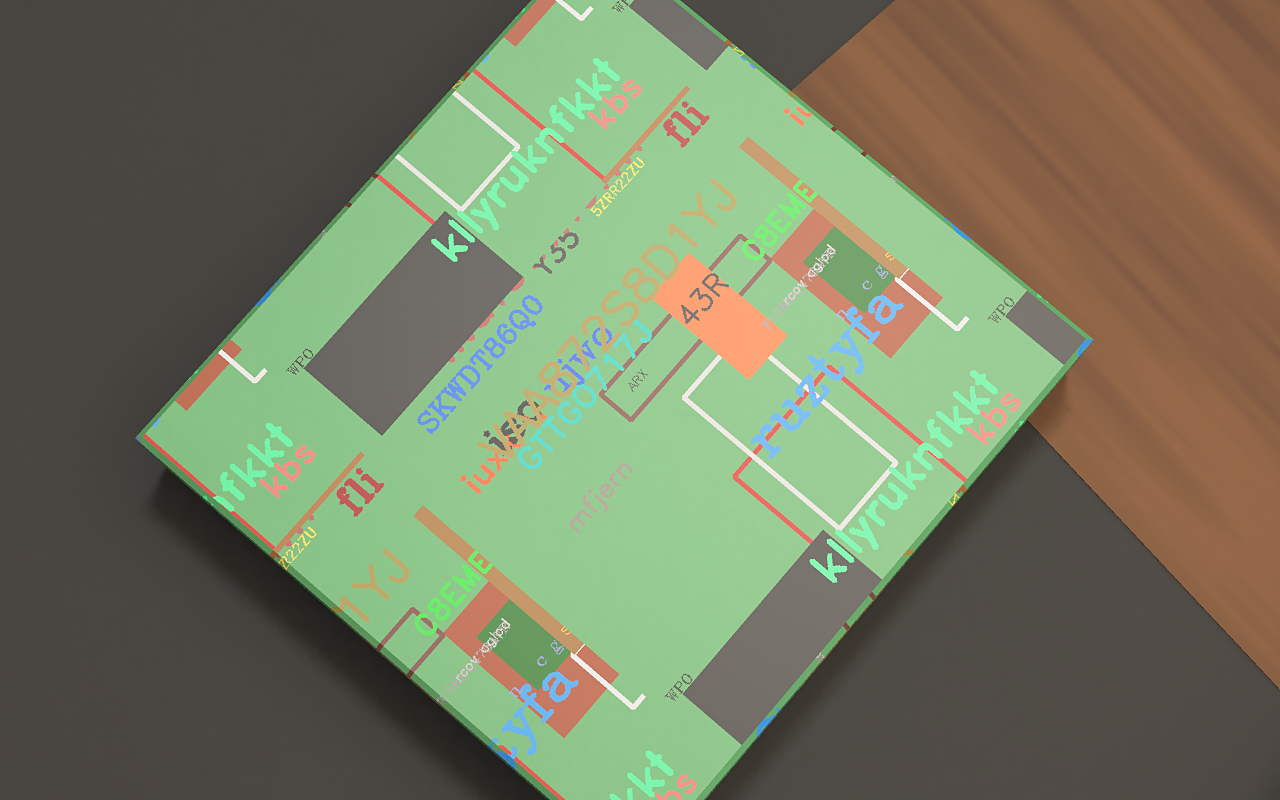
Query: Find the distance between the spot at pixel x=391, y=624 and the camera.
1: 0.596 m 2: 0.359 m
Result: 2
Query: Distance of the spot at pixel x=333, y=595 from the lens?
1: 0.360 m 2: 0.172 m 3: 0.082 m 4: 0.753 m
Result: 1
Query: Could you check if the spot at pixel x=655, y=536 is closer to the camera than 0.2 m?
1: No 2: Yes
Result: 1
Query: How far is the spot at pixel x=540, y=403 from me, looking through this camera?
1: 0.365 m 2: 0.194 m
Result: 1
Query: Distance of the spot at pixel x=535, y=366 from the lens?
1: 1.166 m 2: 0.366 m 3: 0.653 m
Result: 2
Query: If I'm looking through this camera, how far away is the spot at pixel x=682, y=777?
1: 0.663 m 2: 1.234 m 3: 0.191 m 4: 0.356 m
Result: 4
Query: Check: the spot at pixel x=1030, y=581 nearer than 0.23 m to camera?
1: Yes 2: No
Result: 2
